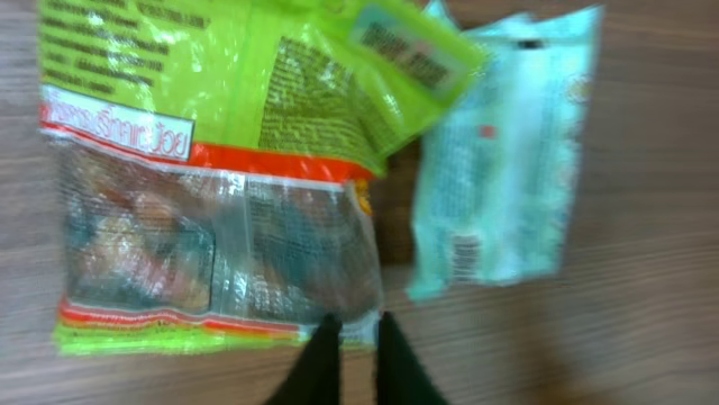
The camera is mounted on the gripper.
> Where does the green packet seen at (x=275, y=88) sit laterally compared with the fingertips?
(a) right: 2.8 centimeters (b) left: 2.8 centimeters
(b)
> In its own camera frame, must the tool tip rise or drop to point straight at the green packet seen at (x=275, y=88)?
(a) down (b) up
(b)
> From the tips of the fingers, how far forward along the approach axis is the green packet seen at (x=275, y=88)?
(a) 5.8 centimeters (b) 2.8 centimeters (c) 1.4 centimeters
(a)
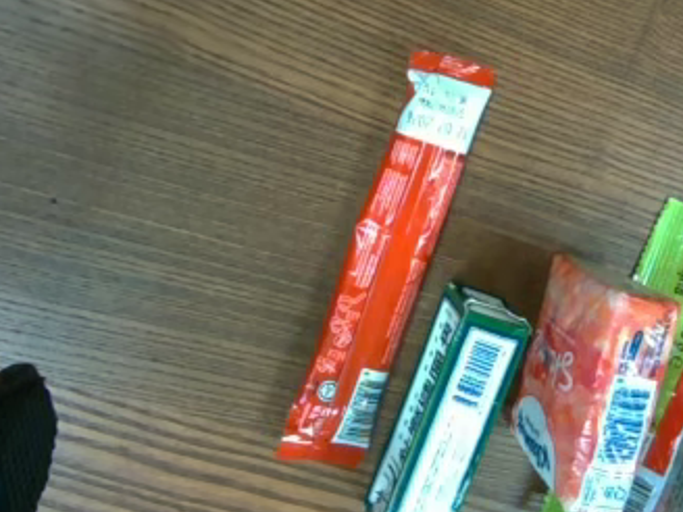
> Where does the green packet seen at (x=469, y=359) sit laterally compared with the fingertips?
(a) left: 2.6 centimeters (b) right: 2.6 centimeters
(b)
> In its own camera frame, must the tool tip rise or drop to point straight at the red stick pack seen at (x=332, y=419)?
(a) down (b) up
(a)
> From the tips of the fingers, how far forward along the approach axis is the green packet seen at (x=469, y=359)?
(a) 2.5 centimeters (b) 10.1 centimeters (c) 6.3 centimeters (d) 3.9 centimeters
(b)
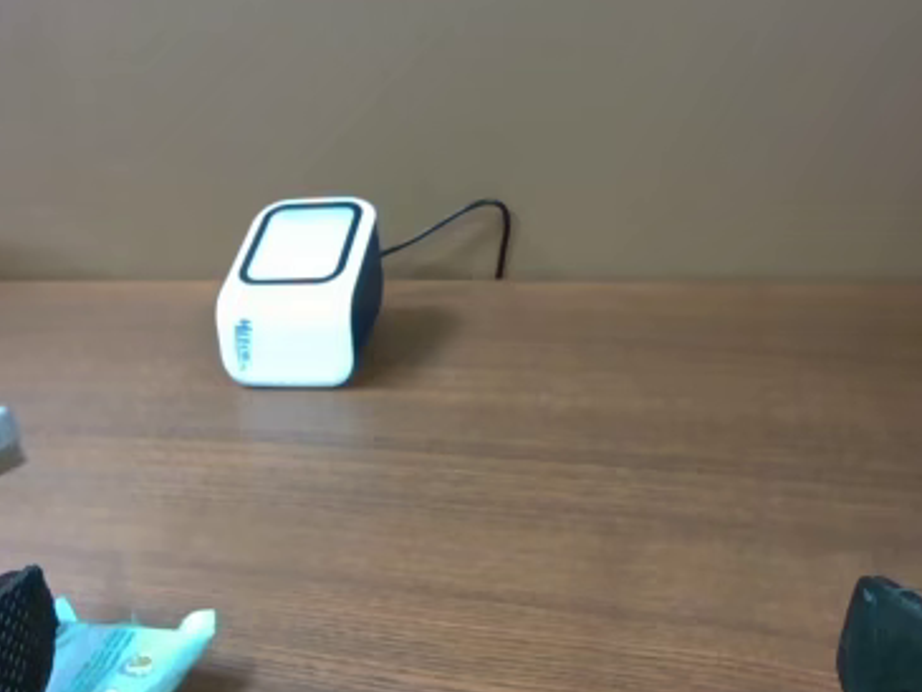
> Where does the green packet seen at (x=119, y=668) sit laterally compared with the fingertips?
(a) left: 11.6 centimeters (b) right: 11.6 centimeters
(a)
> In its own camera frame, must the tool tip rise or drop to point straight at the green packet seen at (x=119, y=668)?
(a) down (b) up
(a)
> From the tips of the fingers, how far forward along the approach axis is the green packet seen at (x=119, y=668)?
(a) 26.8 centimeters (b) 52.3 centimeters (c) 13.7 centimeters (d) 7.0 centimeters
(c)
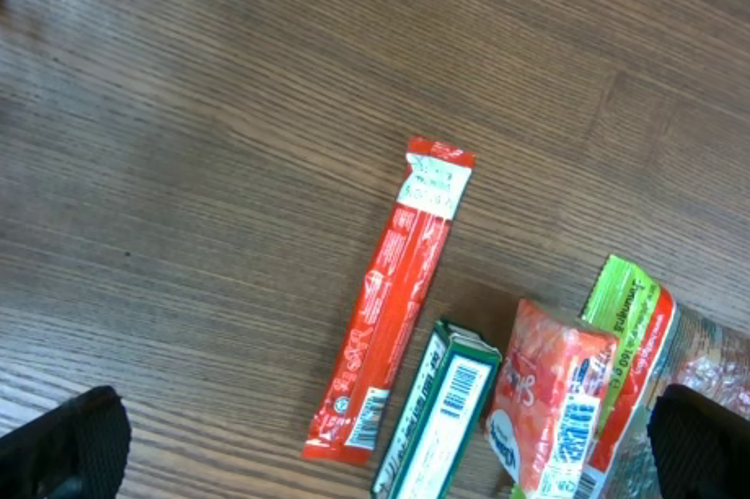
> Where does the green packet seen at (x=454, y=380) sit laterally compared with the fingertips?
(a) right: 2.7 centimeters (b) left: 2.7 centimeters
(a)
> In its own camera frame, must the tool tip rise or drop to point straight at the red stick pack seen at (x=346, y=421)?
(a) up (b) down
(b)
> From the tips of the fingers, how far forward along the approach axis is the green packet seen at (x=454, y=380)?
(a) 10.1 centimeters (b) 21.2 centimeters
(a)
